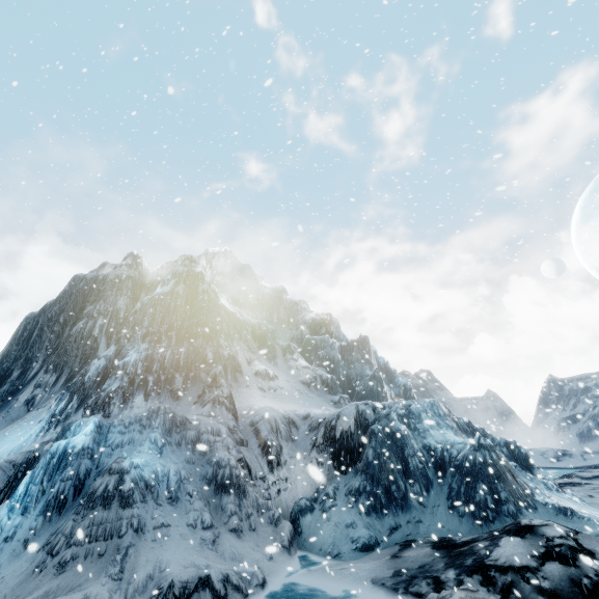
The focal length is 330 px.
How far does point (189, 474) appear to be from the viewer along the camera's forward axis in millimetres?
11078

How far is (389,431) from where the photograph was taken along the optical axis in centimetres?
1415

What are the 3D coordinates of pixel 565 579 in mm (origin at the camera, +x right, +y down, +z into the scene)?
(5219, 5526, 6318)

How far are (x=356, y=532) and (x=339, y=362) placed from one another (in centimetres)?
2226

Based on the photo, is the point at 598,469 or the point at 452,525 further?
the point at 598,469

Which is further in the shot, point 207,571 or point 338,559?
point 338,559

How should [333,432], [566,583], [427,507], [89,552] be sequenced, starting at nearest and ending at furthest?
[566,583] → [89,552] → [427,507] → [333,432]

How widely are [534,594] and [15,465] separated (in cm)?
1838

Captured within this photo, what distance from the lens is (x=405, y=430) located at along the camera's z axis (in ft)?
46.5

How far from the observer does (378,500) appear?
1187 centimetres

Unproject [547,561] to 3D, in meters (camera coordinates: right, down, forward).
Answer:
(5.23, 5.53, 6.79)

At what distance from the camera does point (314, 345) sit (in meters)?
35.2

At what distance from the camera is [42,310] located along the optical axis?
33033 mm

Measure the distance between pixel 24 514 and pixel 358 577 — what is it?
9.38 metres

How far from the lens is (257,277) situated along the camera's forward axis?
47204mm

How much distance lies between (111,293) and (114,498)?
30.2 m

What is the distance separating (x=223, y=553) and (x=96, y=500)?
3.64 meters

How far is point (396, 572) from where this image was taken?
8.03 meters

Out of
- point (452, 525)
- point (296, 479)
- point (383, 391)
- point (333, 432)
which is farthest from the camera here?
point (383, 391)

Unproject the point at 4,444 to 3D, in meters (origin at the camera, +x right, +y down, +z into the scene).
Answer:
(-17.77, 8.84, 20.08)

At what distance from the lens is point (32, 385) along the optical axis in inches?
1056

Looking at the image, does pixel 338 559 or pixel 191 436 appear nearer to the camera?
pixel 338 559

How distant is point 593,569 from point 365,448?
26.2 feet
